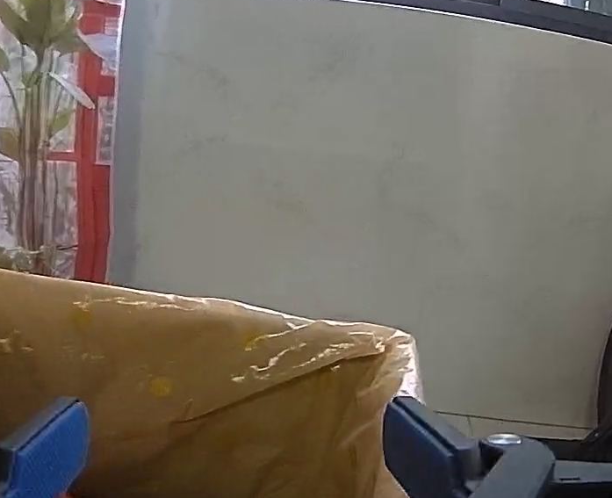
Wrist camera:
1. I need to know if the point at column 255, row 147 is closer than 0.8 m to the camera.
No.
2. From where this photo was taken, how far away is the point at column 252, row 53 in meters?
1.48
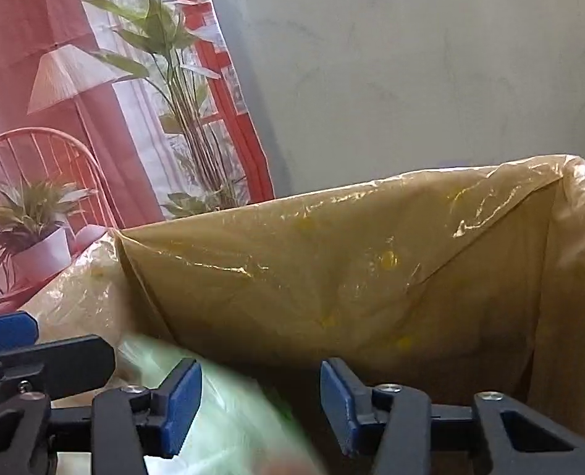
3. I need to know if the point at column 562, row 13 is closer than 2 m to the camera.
Yes.
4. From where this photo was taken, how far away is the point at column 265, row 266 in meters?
0.26
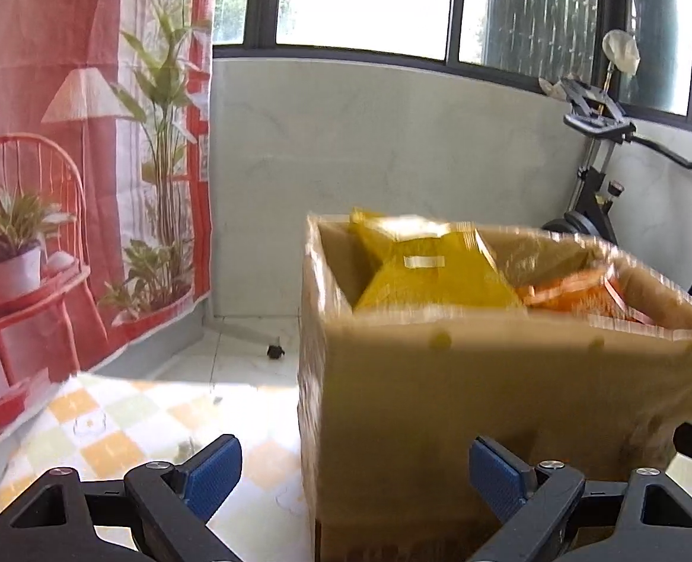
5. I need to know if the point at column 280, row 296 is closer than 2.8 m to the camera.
Yes.
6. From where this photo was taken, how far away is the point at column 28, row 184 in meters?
0.73
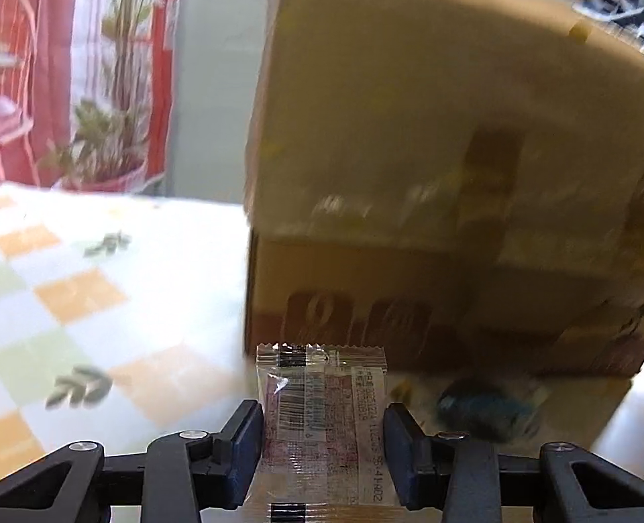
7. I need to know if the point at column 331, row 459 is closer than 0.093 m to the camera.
No.
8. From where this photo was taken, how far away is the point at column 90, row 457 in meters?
0.08
